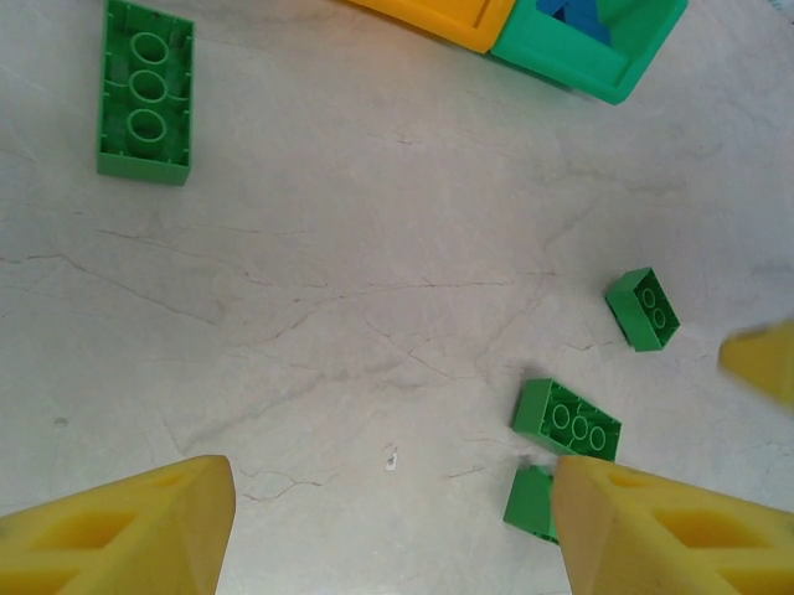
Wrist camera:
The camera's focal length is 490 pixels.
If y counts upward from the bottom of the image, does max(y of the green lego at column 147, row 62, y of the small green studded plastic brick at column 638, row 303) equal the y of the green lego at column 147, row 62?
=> Yes
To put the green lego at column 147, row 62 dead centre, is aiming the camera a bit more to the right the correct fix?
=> No
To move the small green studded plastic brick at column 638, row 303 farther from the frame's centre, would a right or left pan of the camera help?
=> Left
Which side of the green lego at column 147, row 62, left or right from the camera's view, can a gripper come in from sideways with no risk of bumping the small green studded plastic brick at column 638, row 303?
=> Left
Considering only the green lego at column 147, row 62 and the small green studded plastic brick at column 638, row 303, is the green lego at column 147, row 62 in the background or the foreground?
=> The foreground
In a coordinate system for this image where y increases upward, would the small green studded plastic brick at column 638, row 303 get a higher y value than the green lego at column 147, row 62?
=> No
